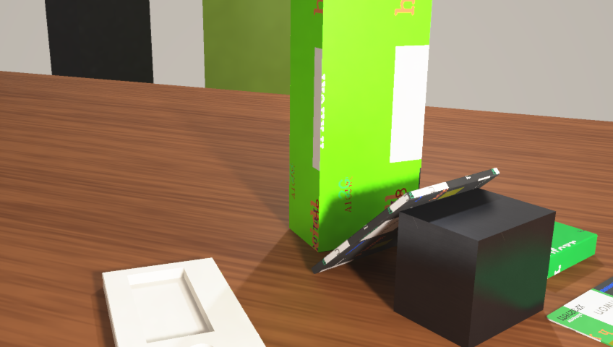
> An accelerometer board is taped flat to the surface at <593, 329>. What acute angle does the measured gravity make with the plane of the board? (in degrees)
about 90°
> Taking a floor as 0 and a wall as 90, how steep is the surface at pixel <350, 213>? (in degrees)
about 90°
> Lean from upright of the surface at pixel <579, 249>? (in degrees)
about 0°
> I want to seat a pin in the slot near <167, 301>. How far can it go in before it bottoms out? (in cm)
about 0.6 centimetres
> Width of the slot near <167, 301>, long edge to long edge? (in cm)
about 3.2 centimetres
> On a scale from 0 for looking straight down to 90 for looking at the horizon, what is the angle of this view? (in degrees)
about 73°
